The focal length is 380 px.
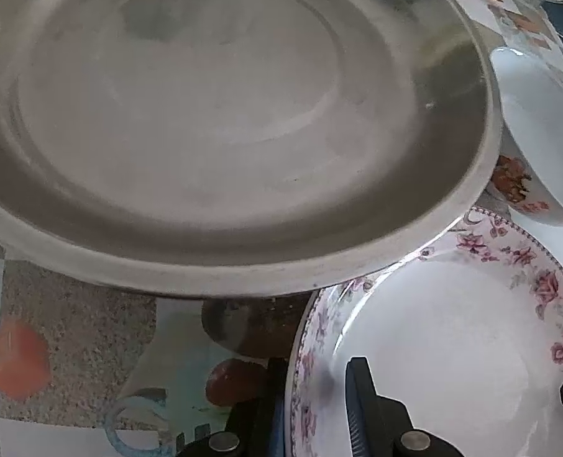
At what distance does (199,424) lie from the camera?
12.6 centimetres

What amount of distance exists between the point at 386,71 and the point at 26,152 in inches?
6.35

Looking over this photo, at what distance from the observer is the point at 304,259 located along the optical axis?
0.293ft

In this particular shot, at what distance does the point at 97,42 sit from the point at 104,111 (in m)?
0.04

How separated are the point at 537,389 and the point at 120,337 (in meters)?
0.19

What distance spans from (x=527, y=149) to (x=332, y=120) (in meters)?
0.15

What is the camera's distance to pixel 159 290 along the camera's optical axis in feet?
0.26

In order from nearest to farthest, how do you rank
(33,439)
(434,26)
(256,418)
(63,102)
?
(256,418)
(33,439)
(63,102)
(434,26)

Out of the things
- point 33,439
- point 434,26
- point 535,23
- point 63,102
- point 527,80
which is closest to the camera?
point 33,439

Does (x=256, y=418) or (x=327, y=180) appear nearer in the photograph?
(x=256, y=418)

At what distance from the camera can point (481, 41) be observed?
0.15 m

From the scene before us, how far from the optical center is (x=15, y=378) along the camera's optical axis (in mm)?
110

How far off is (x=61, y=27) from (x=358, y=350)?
192mm

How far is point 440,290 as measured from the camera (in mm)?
154

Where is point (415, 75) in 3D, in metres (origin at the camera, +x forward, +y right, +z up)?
(0.168, 0.063, 0.077)

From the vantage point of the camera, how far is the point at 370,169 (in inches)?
5.70

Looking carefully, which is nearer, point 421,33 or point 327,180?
point 327,180

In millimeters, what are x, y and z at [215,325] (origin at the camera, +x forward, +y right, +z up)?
(141, -25, -36)

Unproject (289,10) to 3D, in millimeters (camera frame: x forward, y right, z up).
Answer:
(172, 2, 112)

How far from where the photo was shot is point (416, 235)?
0.10 meters

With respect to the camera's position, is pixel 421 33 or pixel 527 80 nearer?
pixel 421 33

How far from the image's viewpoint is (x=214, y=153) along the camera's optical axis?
13.8 centimetres

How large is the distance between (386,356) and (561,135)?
196 mm
